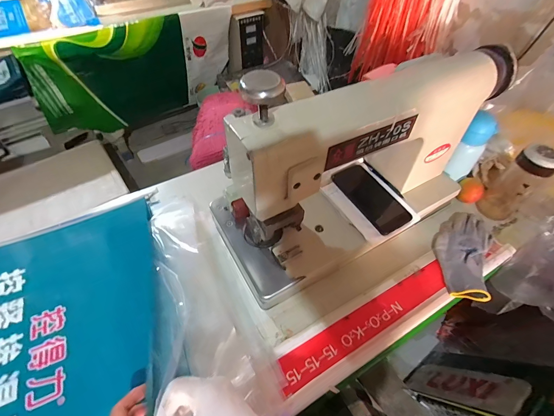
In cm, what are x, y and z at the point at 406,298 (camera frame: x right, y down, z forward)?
(23.0, 16.1, 52.1)

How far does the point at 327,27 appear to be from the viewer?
1335mm

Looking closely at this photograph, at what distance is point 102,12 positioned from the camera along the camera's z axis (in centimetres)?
125.0

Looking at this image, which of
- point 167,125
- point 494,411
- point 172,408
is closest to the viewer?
point 172,408

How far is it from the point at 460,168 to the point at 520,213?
0.499 feet

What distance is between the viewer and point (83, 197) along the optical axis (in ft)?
4.094

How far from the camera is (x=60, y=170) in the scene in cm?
139.6

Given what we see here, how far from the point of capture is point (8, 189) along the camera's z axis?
1.319 metres

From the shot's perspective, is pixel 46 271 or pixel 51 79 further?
pixel 51 79

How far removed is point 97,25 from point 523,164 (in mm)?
1526

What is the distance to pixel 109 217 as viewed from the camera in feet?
1.849

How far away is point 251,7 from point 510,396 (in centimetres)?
174.9

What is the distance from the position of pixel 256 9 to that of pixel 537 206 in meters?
1.433

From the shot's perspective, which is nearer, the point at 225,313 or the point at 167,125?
the point at 225,313

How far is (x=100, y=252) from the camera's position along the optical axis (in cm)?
51.9

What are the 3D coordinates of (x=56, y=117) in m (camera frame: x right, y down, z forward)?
(-1.068, -0.436, 1.413)

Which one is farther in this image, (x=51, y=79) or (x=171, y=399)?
(x=51, y=79)

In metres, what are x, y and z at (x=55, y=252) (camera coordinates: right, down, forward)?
(-0.397, 0.080, 0.525)

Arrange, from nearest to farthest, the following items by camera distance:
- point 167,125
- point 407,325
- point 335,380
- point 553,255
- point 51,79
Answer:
point 335,380
point 407,325
point 553,255
point 51,79
point 167,125

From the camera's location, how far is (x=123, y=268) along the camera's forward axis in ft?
1.642

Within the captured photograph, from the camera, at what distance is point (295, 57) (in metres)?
1.662

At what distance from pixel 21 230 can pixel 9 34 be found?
73.7 cm

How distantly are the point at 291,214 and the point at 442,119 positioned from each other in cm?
40.8
